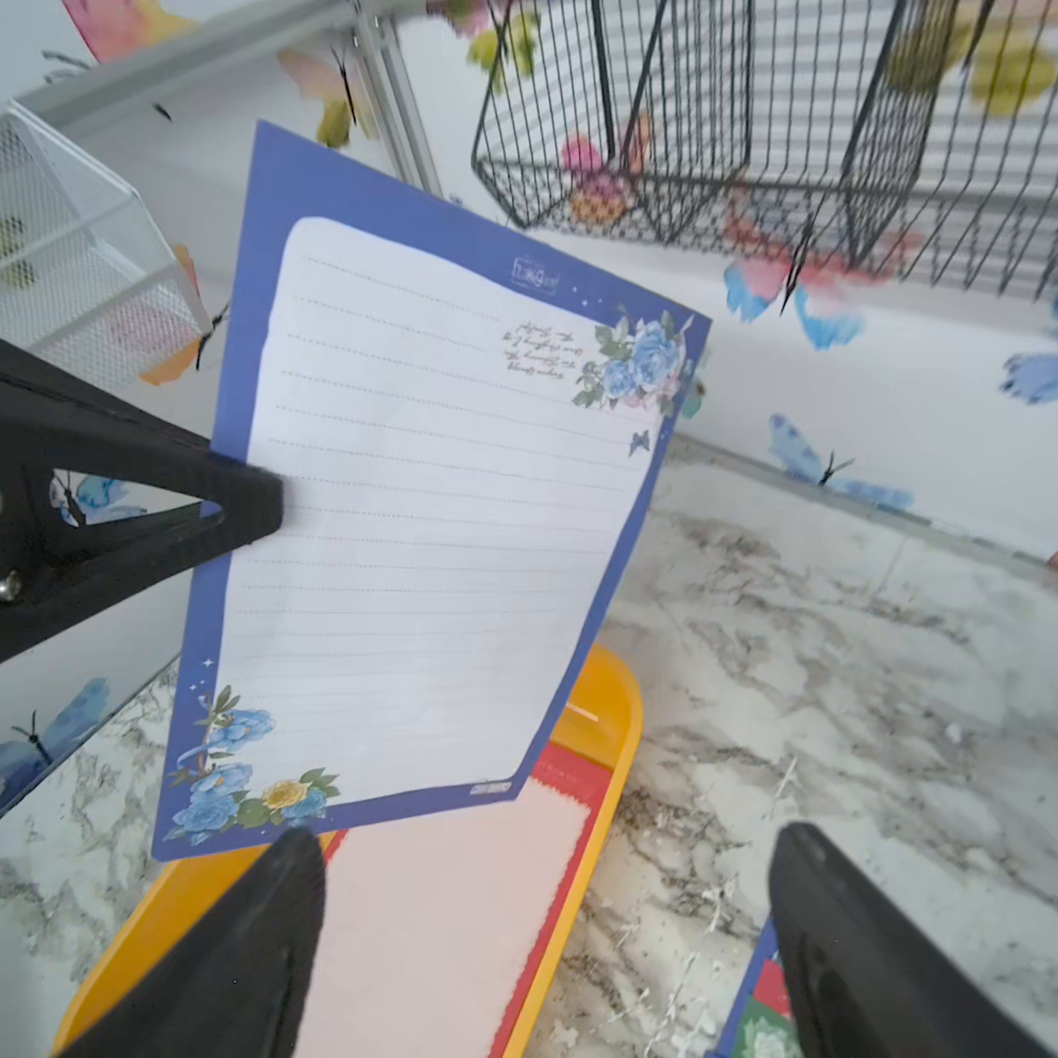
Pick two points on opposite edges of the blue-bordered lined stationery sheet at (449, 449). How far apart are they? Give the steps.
Actual span ≈ 20.0 cm
Opposite edges: (396, 819), (483, 219)
Span in pixels = √((483 - 396)² + (819 - 219)²) = 606 px
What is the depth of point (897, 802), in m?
0.380
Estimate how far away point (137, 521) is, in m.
0.148
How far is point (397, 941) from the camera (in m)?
0.380
